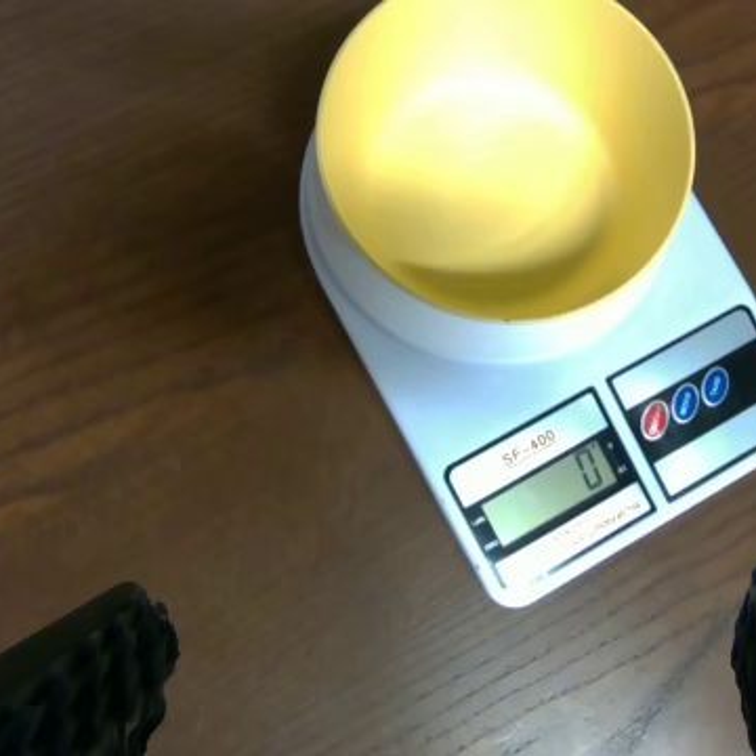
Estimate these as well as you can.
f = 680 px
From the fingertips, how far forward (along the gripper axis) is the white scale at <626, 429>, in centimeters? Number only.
16.1
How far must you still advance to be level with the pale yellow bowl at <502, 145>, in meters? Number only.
0.197
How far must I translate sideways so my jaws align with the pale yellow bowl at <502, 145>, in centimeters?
1.8 to the right
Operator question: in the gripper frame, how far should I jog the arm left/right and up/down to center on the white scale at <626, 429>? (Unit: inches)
2.7 to the right and 2.5 down
